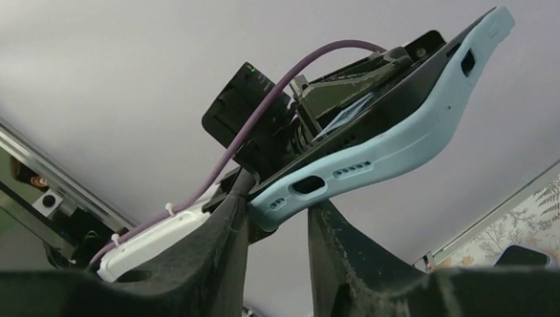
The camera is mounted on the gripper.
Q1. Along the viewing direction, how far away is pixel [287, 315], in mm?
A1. The camera is 909 millimetres from pixel [287, 315].

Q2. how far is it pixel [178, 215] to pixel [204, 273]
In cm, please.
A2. approx 37.6 centimetres

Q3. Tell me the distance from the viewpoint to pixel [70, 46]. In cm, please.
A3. Maybe 72.1 centimetres.

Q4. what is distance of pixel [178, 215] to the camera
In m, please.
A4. The camera is 0.440 metres from pixel [178, 215].

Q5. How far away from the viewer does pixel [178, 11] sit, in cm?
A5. I'd estimate 67.7 centimetres.

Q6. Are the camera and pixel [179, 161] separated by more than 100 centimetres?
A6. no

